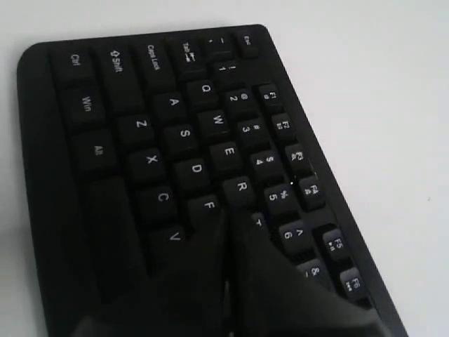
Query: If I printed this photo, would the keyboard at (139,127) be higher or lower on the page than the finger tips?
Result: In the photo, the keyboard at (139,127) appears higher than the finger tips.
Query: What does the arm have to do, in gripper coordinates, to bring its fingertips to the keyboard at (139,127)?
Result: Move the gripper 41 mm left, 28 mm up and 57 mm forward.
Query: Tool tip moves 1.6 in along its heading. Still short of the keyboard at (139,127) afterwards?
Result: Yes
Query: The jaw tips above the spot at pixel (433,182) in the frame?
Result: No.
